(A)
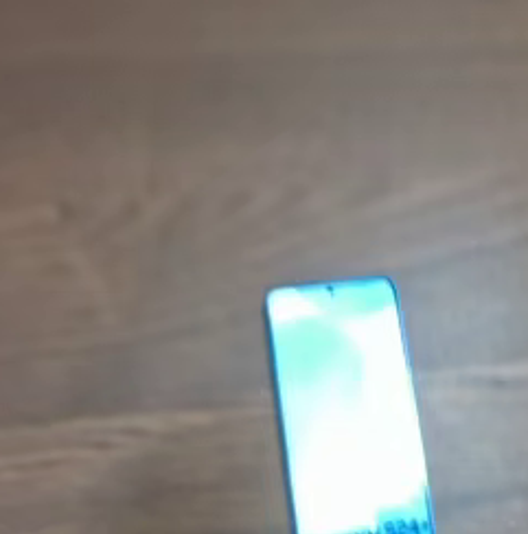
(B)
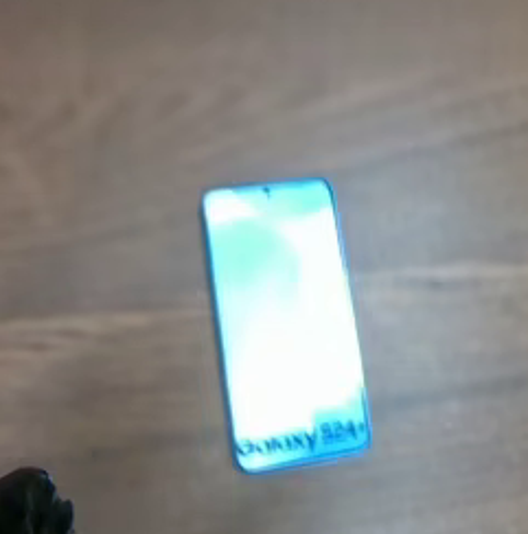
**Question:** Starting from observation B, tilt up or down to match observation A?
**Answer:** Up

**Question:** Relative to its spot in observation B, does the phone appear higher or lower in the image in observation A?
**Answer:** Lower

